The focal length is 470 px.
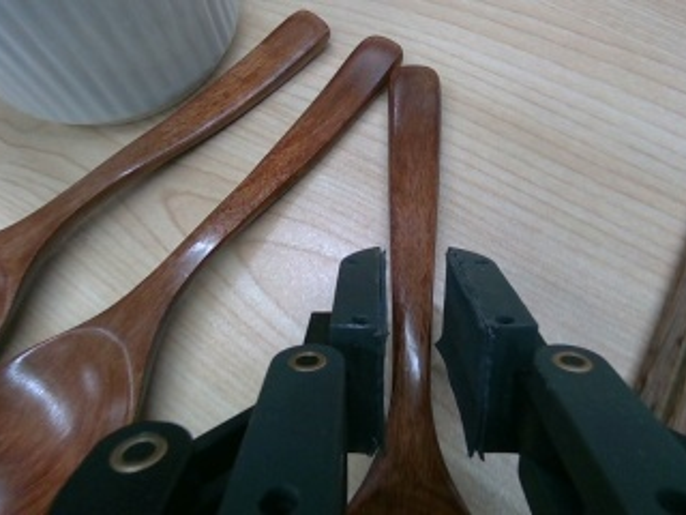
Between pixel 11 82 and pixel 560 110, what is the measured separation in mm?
160

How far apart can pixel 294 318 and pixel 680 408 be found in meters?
0.096

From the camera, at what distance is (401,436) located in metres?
0.085

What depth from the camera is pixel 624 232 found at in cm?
12.6

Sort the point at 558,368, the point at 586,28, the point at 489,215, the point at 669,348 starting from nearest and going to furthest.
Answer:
the point at 558,368, the point at 669,348, the point at 489,215, the point at 586,28

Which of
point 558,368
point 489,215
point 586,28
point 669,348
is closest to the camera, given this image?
point 558,368

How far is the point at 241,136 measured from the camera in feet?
0.484

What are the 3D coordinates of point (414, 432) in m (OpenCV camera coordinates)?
(0.013, 0.032, 0.086)

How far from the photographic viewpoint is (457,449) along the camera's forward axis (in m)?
0.106

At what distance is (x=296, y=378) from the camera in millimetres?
67

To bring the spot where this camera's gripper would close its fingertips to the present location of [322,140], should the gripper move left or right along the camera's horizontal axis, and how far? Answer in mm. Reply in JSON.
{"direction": "left", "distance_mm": 22}

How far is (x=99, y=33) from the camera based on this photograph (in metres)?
0.121

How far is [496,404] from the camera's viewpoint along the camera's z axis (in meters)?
0.072

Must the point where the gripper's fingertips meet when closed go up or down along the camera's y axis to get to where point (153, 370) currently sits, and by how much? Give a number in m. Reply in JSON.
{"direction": "down", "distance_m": 0.020}

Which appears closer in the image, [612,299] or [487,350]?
[487,350]

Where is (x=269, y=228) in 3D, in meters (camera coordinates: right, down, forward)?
(-0.021, -0.008, 0.135)

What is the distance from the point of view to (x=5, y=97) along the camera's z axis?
0.472 ft

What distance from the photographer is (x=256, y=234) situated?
0.134m

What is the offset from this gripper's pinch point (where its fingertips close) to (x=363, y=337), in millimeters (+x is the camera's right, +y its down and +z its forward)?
(-13, 5, -36)

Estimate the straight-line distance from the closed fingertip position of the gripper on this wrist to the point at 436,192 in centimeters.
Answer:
2.9

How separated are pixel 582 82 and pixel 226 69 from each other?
0.117 meters

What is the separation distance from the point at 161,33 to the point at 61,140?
5.1 centimetres

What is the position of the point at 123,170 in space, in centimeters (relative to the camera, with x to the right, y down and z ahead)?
(-6.1, -2.4, 13.4)

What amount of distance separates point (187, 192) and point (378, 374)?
0.091 meters

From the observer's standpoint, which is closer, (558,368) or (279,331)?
(558,368)

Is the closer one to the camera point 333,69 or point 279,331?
point 279,331

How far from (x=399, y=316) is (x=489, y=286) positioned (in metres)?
0.022
